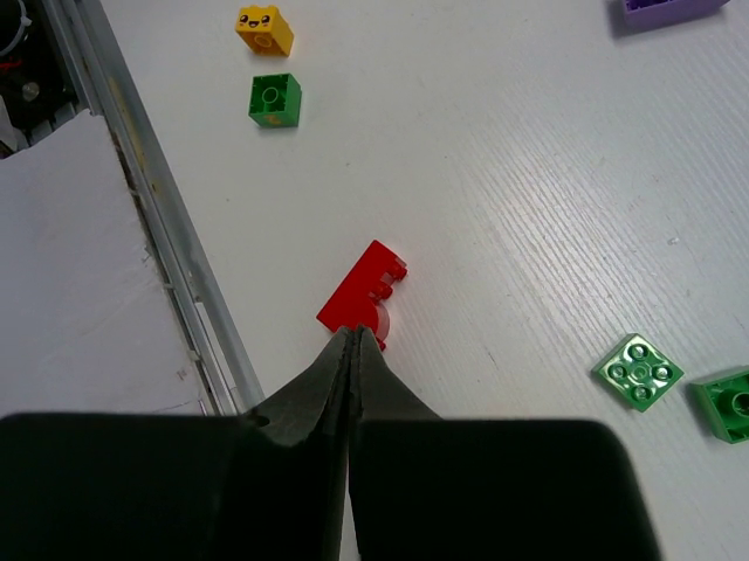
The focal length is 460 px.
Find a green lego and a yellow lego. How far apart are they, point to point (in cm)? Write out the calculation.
Green lego: at (636, 367), depth ≈ 25.4 cm
Yellow lego: at (263, 29), depth ≈ 34.0 cm
Difference in the image plane ≈ 33.0 cm
Depth difference = 34.0 - 25.4 = 8.6 cm
Distance = √(difference in the image plane² + depth difference²) = √(33.0² + 8.6²) = 34.1 cm
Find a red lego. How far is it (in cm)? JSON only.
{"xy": [355, 304], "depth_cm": 29.2}
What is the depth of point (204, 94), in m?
0.39
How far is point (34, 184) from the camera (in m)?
0.42
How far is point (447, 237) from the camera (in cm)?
31.2
